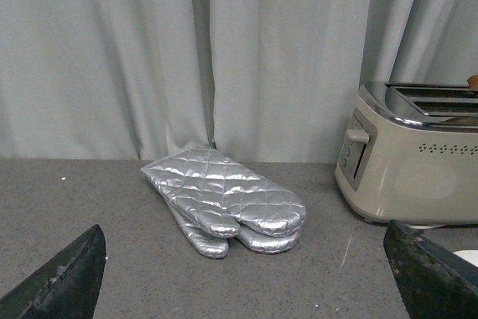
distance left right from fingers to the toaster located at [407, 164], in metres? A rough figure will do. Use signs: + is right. +0.26
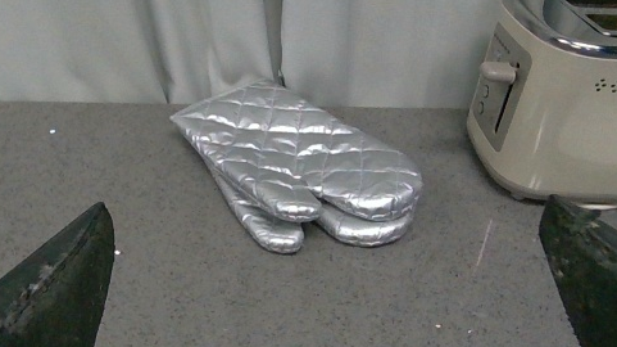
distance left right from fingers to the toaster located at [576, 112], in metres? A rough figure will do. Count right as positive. +0.26
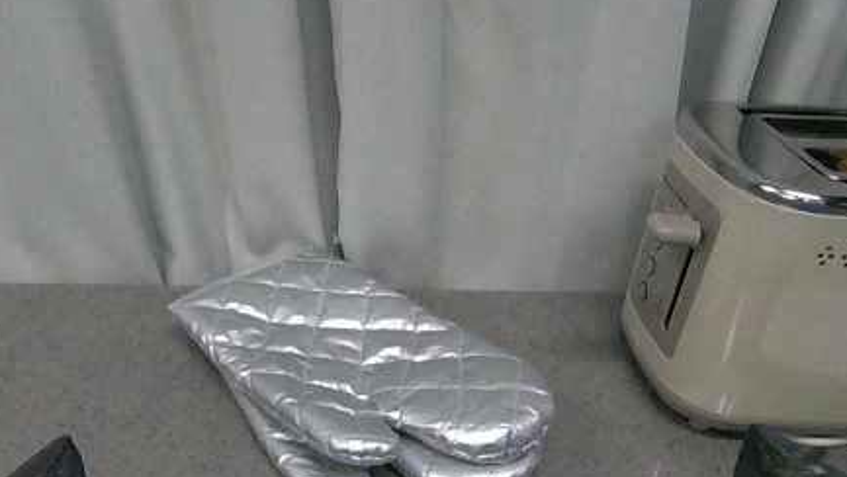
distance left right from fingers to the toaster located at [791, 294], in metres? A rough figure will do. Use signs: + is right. +0.26
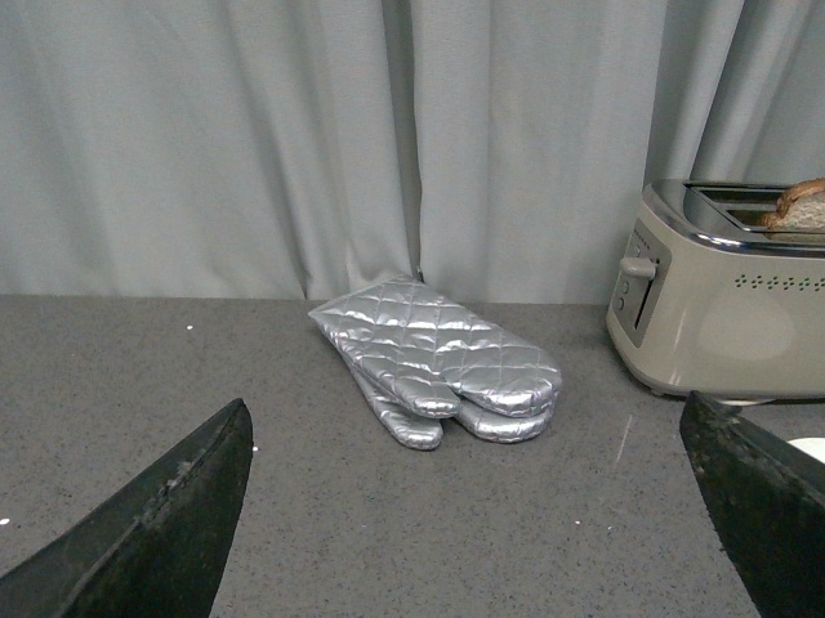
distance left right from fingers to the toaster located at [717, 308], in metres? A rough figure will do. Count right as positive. +0.26
